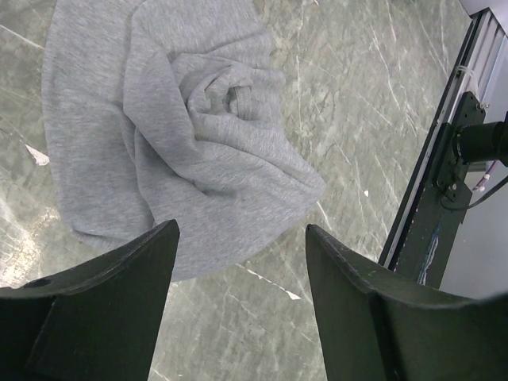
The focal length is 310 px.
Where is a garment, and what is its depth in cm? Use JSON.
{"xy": [161, 89], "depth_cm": 24.7}
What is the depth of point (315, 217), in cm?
39.6
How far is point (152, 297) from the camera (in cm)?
11.4
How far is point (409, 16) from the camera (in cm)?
48.9
